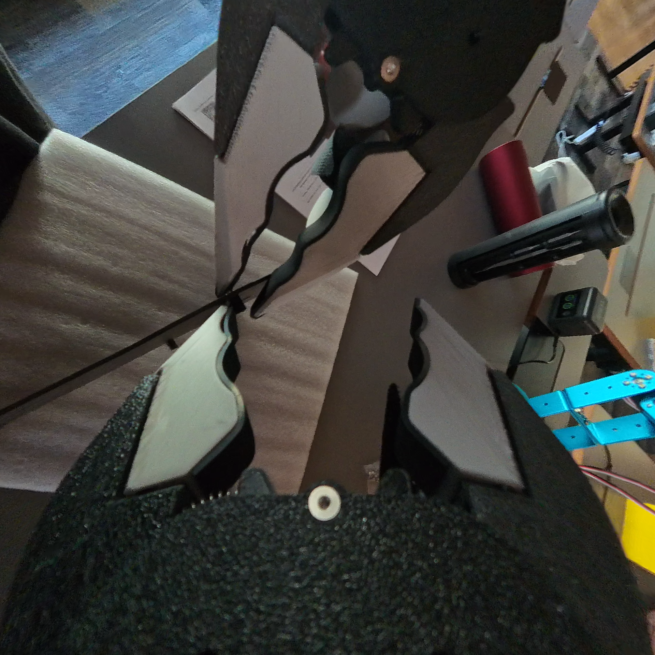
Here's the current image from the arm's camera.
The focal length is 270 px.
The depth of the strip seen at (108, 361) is 128 millimetres.
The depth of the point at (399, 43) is 81 millimetres.
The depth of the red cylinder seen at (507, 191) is 428 millimetres.
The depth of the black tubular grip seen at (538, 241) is 303 millimetres.
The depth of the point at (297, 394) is 297 millimetres.
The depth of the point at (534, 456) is 63 millimetres.
